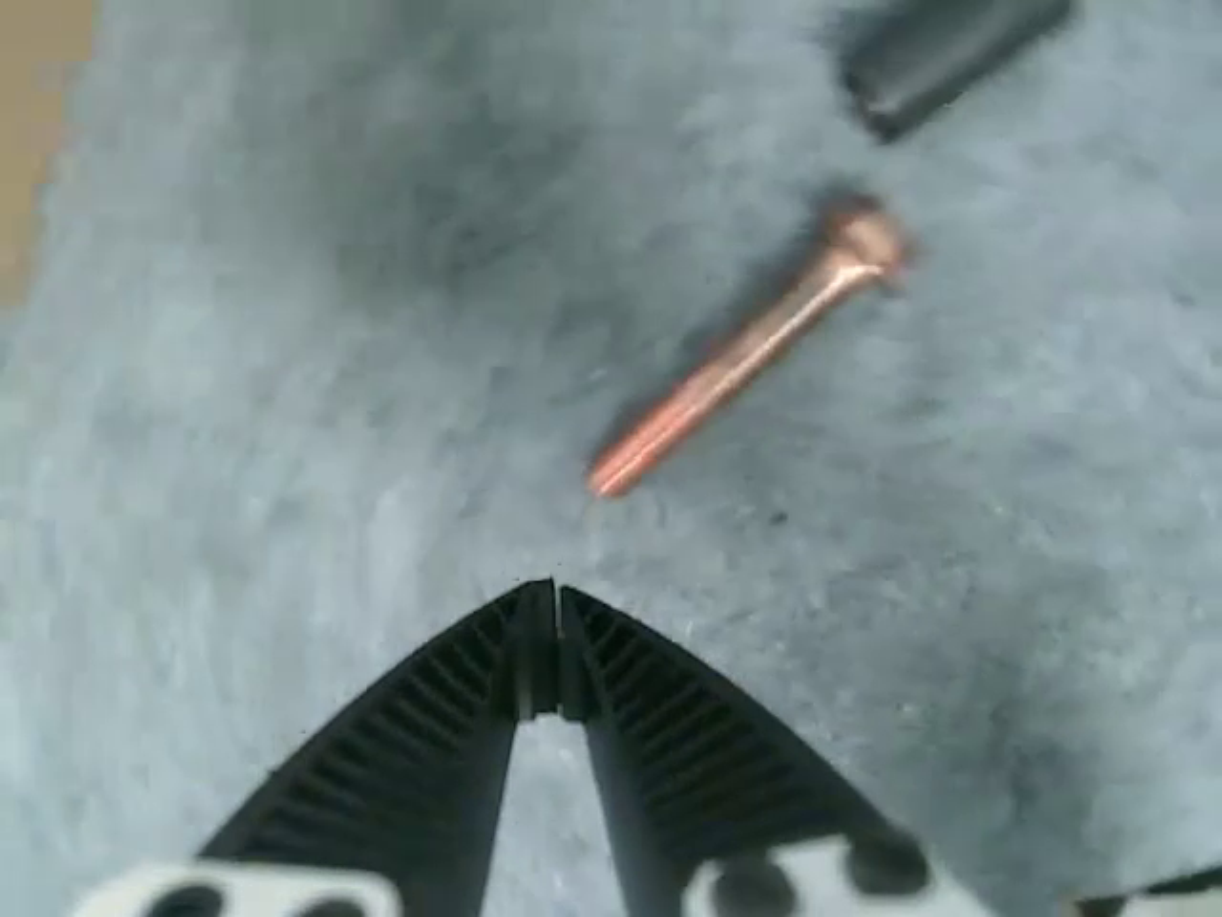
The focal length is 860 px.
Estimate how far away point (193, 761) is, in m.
0.217
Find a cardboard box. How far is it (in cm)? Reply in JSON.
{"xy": [44, 33], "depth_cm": 17.6}
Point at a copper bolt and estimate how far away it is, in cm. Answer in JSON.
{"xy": [863, 249], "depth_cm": 15.1}
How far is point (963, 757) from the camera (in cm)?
18.8
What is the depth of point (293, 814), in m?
0.085
